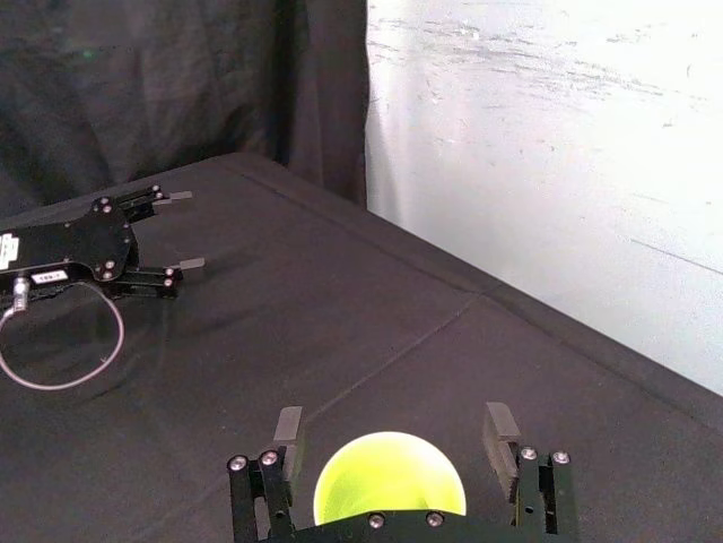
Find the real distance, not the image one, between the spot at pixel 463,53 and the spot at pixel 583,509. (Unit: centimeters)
Approximately 65.8 cm.
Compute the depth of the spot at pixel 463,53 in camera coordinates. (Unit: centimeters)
The spot at pixel 463,53 sits about 70.2 cm away.
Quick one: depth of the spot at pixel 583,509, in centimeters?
Estimated at 27.8 cm.
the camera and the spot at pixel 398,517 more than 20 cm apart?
No.
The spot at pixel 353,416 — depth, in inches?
I'd estimate 13.6 in.
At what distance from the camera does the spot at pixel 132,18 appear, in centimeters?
61.8 cm from the camera.
